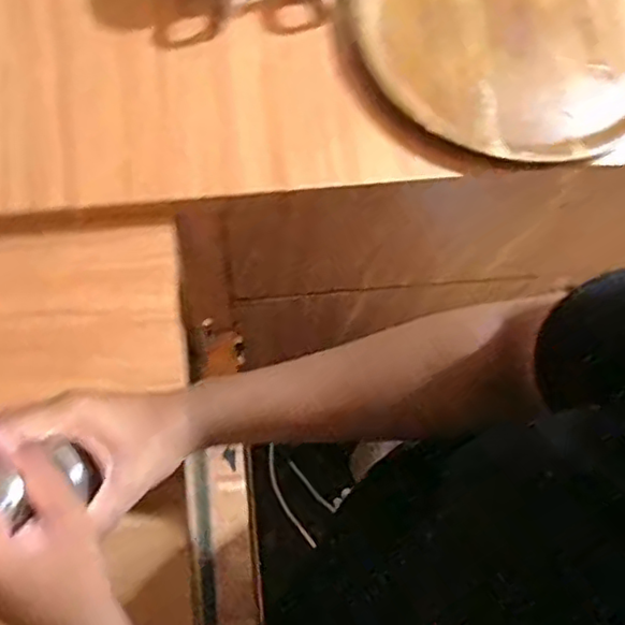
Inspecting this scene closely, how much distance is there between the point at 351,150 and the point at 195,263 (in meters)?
0.362

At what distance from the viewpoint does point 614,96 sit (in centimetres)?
62.1

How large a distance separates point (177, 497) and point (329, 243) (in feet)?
1.301

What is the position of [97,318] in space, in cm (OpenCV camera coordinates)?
(-18.6, 0.5, 55.5)

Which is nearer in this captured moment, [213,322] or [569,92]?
[569,92]

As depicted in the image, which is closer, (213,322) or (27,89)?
(27,89)

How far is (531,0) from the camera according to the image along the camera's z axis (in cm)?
63.3

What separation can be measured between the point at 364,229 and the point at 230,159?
0.902 ft

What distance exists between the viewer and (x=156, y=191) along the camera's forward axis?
558mm

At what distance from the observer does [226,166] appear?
574 mm

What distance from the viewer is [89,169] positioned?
21.96 inches

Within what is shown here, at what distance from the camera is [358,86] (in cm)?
59.0

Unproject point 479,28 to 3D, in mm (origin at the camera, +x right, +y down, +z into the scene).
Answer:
(152, -262, 625)

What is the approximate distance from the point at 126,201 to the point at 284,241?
325mm

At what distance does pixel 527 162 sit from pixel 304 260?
0.351 m

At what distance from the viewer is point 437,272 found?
2.773 ft

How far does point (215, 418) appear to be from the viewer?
469mm

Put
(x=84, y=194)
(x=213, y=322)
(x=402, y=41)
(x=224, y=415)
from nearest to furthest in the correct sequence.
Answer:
(x=224, y=415)
(x=84, y=194)
(x=402, y=41)
(x=213, y=322)

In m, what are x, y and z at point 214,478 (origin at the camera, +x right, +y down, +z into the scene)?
(-0.145, 0.242, 0.958)

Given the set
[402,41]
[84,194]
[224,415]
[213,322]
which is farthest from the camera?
[213,322]

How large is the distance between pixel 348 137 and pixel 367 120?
0.023m

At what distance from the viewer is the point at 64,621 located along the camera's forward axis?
358 millimetres

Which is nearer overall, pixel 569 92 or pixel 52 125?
pixel 52 125
